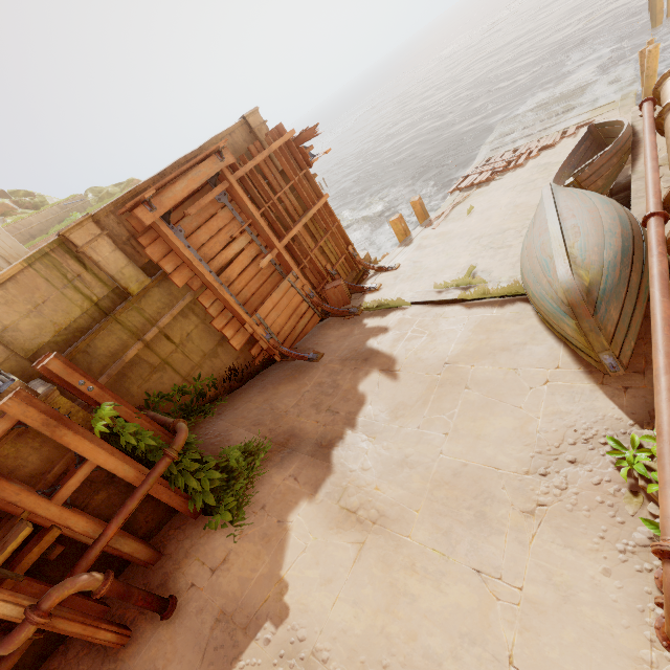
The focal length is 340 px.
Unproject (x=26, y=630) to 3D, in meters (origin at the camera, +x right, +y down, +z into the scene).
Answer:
(-2.96, 2.84, 3.22)

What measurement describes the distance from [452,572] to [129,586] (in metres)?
3.65

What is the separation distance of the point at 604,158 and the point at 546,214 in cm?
288

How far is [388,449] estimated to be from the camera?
495 cm

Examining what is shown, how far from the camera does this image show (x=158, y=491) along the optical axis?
467cm

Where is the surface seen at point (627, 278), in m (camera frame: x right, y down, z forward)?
(3.81, -0.73, 4.36)

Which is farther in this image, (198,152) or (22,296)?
(198,152)

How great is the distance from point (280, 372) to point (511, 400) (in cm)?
497

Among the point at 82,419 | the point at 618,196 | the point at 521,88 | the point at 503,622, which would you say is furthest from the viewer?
the point at 521,88

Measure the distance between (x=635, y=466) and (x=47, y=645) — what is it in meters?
6.89

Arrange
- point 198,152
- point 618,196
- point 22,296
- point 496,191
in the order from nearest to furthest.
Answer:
1. point 22,296
2. point 198,152
3. point 618,196
4. point 496,191

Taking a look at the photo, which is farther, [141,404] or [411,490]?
[141,404]

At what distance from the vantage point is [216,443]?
245 inches

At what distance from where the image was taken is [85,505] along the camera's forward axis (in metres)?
4.32

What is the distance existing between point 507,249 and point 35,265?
31.4 feet

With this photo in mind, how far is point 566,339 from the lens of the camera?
472 cm

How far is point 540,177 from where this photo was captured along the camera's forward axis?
1176cm

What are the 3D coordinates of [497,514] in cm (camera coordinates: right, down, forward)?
(180, 198, 370)

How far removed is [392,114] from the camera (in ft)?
192

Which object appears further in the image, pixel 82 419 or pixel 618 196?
pixel 618 196

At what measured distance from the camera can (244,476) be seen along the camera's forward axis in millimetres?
5371

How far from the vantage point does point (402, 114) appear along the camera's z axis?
52.5 meters

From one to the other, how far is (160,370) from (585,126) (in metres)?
19.9
